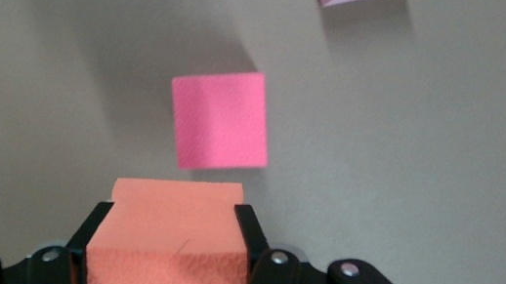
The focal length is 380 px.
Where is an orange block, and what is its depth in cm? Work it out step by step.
Position in the image: (168, 253)
Edge pixels: (87, 249), (247, 255)
Size in the image = √((247 − 87)² + (255 − 249)²) = 160 px
Real size ≈ 5.1 cm
Distance from the camera = focal length × real size / size in the image = 380 × 5.1 / 160 = 12.1 cm
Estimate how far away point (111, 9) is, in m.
0.30
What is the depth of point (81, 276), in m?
0.12
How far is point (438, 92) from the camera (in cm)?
28.7
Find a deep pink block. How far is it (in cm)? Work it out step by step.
Position in the image: (220, 127)
Edge pixels: (217, 75), (222, 167)
Size in the image = √((222 − 217)² + (167 − 75)²) = 92 px
Real size ≈ 5.9 cm
Distance from the camera = focal length × real size / size in the image = 380 × 5.9 / 92 = 24.4 cm
